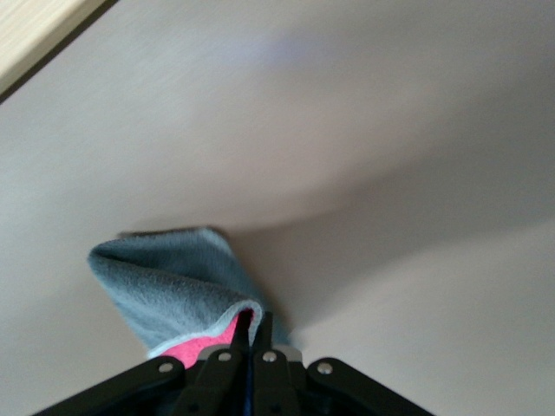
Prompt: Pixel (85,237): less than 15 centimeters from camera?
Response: No

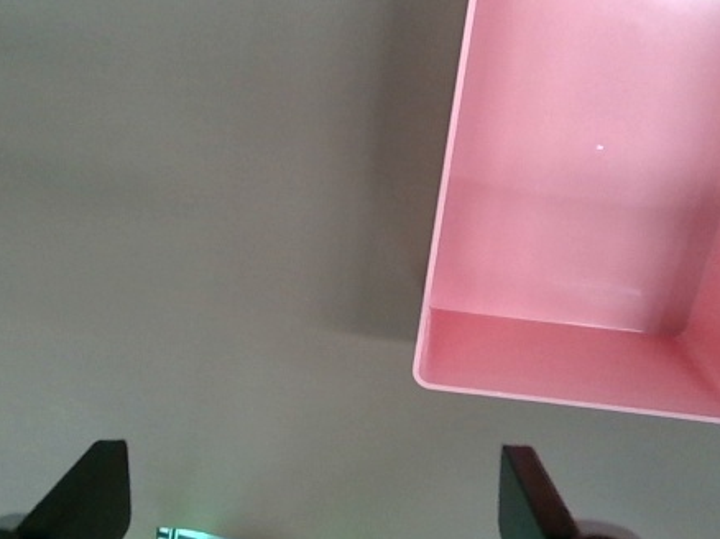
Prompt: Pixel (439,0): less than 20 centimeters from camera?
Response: No

